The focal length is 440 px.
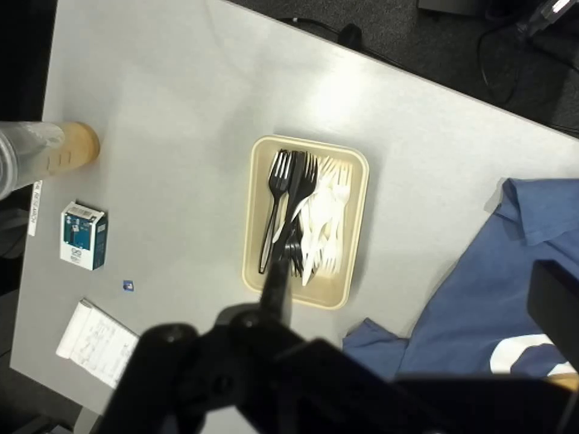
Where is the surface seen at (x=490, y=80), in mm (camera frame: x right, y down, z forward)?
(564, -384, 1202)

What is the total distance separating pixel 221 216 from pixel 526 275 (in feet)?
1.404

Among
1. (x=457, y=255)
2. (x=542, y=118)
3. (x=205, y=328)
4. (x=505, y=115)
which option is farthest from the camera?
(x=542, y=118)

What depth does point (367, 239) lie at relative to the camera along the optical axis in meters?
0.605

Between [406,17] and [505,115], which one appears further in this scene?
[406,17]

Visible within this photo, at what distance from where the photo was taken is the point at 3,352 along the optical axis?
2.008m

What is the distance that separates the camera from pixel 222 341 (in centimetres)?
11.5

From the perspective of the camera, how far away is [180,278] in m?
0.721

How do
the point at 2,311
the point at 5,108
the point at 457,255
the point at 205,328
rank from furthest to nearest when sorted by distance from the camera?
1. the point at 2,311
2. the point at 5,108
3. the point at 205,328
4. the point at 457,255

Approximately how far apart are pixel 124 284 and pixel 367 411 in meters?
0.747

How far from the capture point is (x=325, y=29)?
1307 millimetres

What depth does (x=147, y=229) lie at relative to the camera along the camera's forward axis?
716 millimetres

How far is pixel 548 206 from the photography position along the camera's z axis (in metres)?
0.496

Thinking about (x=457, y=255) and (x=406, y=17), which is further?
(x=406, y=17)

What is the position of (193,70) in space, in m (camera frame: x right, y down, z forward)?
(-0.131, -0.201, 0.621)

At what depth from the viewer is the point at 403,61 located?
1260mm

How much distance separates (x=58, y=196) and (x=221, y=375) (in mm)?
738

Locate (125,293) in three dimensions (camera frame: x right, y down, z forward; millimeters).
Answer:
(-273, 128, 765)

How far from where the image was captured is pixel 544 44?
1.140m

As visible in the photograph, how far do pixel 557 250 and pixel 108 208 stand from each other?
25.70 inches

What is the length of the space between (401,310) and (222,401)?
537 mm

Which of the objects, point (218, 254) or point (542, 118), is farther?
point (542, 118)

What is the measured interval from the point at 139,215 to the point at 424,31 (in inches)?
37.61
